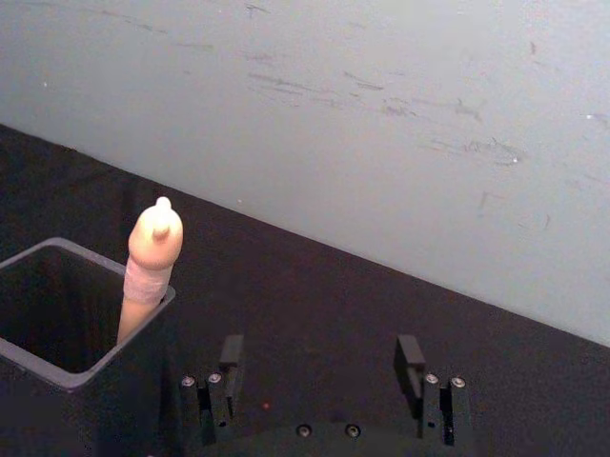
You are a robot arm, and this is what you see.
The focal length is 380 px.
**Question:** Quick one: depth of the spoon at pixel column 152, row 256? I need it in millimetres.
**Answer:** It's roughly 122 millimetres from the lens.

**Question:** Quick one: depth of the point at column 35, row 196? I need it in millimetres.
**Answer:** It's roughly 387 millimetres from the lens.

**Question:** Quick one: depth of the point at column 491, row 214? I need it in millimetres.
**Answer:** It's roughly 369 millimetres from the lens.

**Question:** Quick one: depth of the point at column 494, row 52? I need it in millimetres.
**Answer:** It's roughly 309 millimetres from the lens.

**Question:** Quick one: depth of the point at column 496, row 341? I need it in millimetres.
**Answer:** It's roughly 346 millimetres from the lens.

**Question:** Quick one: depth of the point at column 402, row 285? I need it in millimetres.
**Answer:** It's roughly 389 millimetres from the lens.

